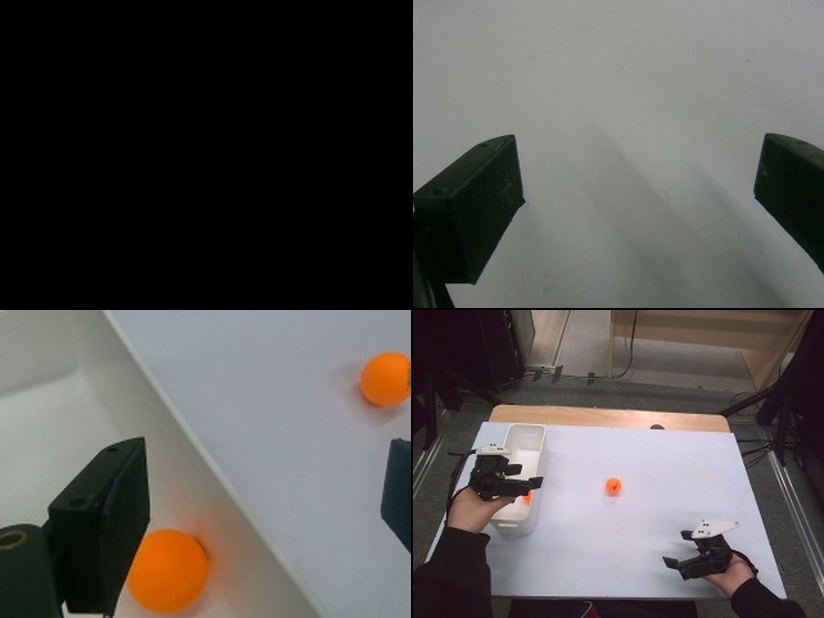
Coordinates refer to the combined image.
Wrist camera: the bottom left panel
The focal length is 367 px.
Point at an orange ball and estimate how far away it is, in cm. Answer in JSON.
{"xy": [167, 570], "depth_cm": 17.3}
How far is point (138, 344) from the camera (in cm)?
28.4
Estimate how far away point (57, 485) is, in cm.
21.6
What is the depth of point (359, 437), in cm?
27.2
